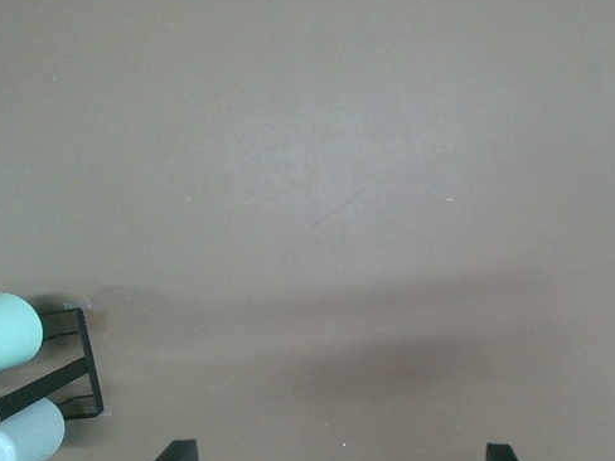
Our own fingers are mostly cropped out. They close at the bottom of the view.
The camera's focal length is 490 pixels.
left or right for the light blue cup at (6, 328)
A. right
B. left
B. left
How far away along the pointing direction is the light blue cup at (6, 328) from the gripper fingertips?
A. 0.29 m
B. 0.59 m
A. 0.29 m
